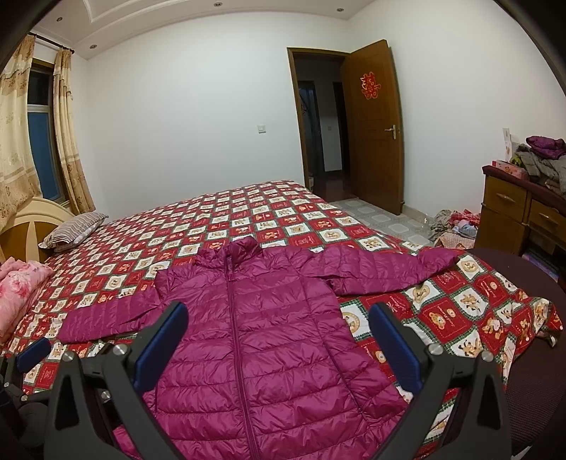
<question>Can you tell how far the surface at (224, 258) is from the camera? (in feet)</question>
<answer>~1.8 ft</answer>
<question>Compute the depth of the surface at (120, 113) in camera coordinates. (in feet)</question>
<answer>~5.0 ft</answer>
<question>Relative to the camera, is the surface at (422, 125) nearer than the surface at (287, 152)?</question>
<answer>Yes</answer>
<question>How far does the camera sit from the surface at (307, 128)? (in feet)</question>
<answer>~11.7 ft</answer>
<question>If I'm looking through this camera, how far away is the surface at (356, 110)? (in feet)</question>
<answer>~7.1 ft</answer>
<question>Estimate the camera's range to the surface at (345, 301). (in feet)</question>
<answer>~1.3 ft</answer>
